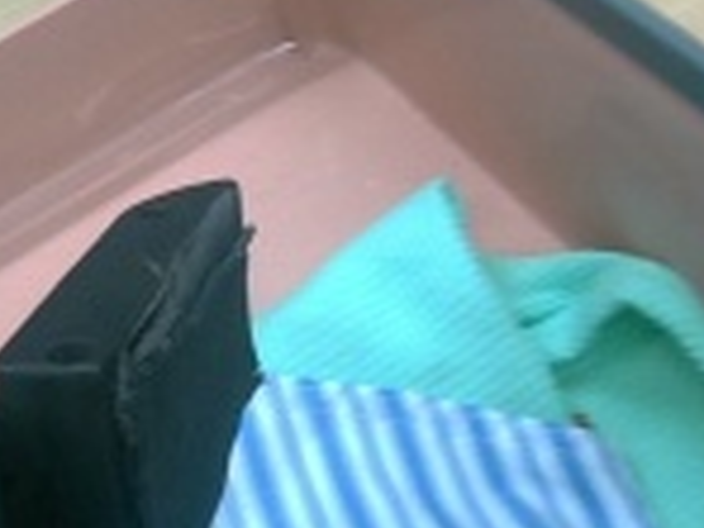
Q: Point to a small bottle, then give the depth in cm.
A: This image doesn't seem to have a small bottle in it.
